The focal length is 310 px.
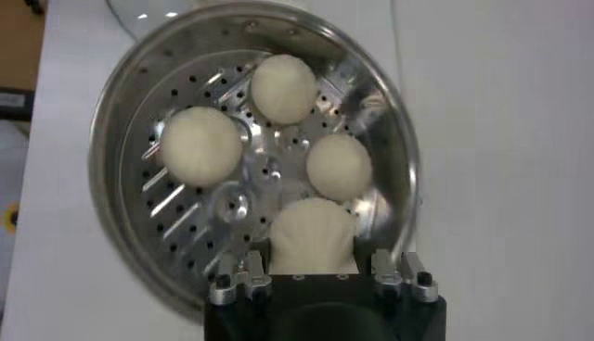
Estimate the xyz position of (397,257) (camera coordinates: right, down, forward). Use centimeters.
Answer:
(9.2, 7.6, 28.5)

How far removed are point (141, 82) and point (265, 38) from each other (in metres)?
0.137

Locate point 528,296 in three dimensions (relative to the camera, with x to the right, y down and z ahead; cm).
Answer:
(46.0, 24.3, 60.7)

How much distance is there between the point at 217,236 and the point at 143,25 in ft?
1.226

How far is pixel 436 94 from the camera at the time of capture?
2.052 ft

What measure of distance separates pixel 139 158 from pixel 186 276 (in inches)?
4.73

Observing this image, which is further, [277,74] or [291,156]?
[291,156]

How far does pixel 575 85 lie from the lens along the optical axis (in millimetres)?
789

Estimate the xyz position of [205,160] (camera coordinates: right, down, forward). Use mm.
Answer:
(-84, -14, 273)

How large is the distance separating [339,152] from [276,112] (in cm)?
7.9

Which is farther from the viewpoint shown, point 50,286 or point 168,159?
point 50,286

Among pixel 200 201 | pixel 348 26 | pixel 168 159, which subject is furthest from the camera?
pixel 348 26

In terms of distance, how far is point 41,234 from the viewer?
0.378 metres

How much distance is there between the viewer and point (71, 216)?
1.286ft

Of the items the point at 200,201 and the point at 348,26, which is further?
the point at 348,26

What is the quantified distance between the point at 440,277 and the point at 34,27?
4.688ft

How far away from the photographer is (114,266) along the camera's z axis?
15.61 inches

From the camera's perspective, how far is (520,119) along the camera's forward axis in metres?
0.701

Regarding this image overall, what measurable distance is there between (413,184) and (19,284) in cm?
46.7

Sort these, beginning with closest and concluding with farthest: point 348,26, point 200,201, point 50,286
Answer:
point 200,201, point 50,286, point 348,26

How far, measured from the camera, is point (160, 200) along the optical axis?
290 millimetres

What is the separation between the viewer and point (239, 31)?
317mm

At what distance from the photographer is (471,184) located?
61.6 centimetres
